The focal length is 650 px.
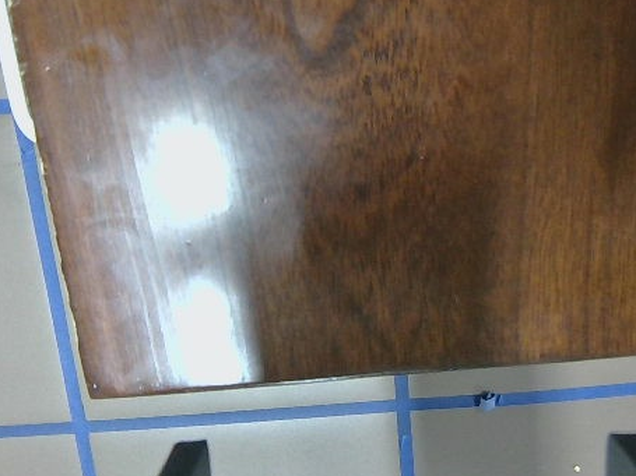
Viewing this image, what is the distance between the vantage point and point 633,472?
0.128 metres

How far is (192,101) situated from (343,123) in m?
0.051

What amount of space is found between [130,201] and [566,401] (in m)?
0.368

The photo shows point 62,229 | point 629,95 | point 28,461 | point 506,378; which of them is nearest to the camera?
point 629,95

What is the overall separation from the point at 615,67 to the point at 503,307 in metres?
0.090

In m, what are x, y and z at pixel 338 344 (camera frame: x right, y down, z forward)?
(0.008, 0.039, 0.238)

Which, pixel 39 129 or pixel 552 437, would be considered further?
pixel 552 437

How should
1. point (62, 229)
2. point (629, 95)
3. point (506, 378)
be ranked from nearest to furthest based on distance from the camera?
1. point (629, 95)
2. point (62, 229)
3. point (506, 378)

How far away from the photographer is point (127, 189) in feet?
0.752

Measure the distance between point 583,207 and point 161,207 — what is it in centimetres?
14.6

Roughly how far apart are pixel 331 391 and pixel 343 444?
0.043 m

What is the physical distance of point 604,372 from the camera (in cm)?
46.2

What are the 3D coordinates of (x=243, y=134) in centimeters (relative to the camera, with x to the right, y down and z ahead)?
(-2.5, -3.5, 22.1)

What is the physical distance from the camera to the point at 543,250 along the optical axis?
0.223m

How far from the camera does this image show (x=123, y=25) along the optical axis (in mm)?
215

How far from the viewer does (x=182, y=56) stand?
21.6 cm

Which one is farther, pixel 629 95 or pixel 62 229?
pixel 62 229

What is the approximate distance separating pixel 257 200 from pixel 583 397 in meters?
0.347

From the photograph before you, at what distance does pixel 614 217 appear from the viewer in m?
0.218

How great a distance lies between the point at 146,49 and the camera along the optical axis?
8.53 inches

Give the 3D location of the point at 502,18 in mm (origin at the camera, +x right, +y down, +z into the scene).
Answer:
(60, -71, 205)

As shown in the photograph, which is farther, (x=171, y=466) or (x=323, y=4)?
(x=323, y=4)

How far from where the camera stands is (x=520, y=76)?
20.9 centimetres
